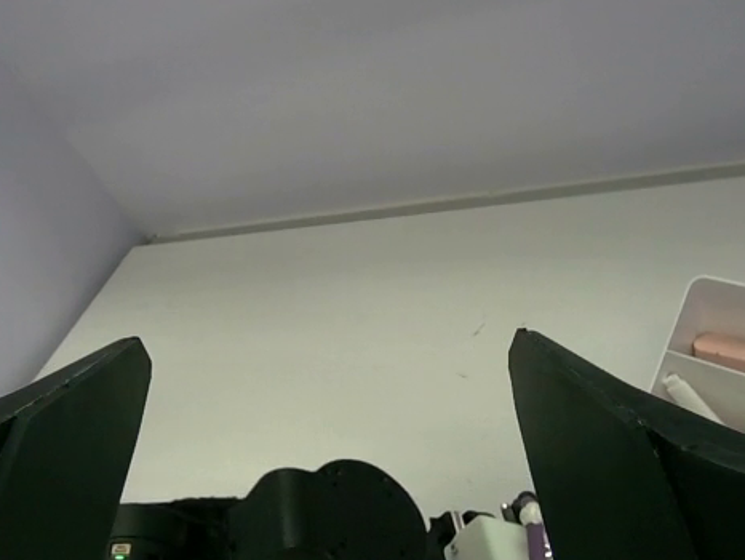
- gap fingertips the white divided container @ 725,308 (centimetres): 34
